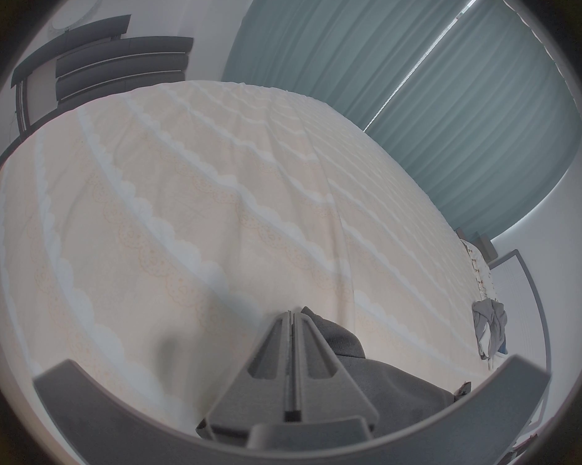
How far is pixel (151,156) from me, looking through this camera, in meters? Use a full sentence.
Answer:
As far as I can tell, pixel (151,156) is 0.123 meters from the camera.
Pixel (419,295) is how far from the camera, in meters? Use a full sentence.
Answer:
Pixel (419,295) sits 0.205 meters from the camera.
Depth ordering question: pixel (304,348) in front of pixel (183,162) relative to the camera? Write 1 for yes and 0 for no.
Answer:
1
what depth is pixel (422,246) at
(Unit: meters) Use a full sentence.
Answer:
The range from the camera to pixel (422,246) is 0.312 meters.
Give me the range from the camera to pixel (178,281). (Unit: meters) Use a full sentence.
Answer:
The camera's distance to pixel (178,281) comes out to 0.086 meters.
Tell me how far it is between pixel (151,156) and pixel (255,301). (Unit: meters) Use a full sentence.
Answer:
The 3D distance between pixel (151,156) and pixel (255,301) comes to 0.174 meters.
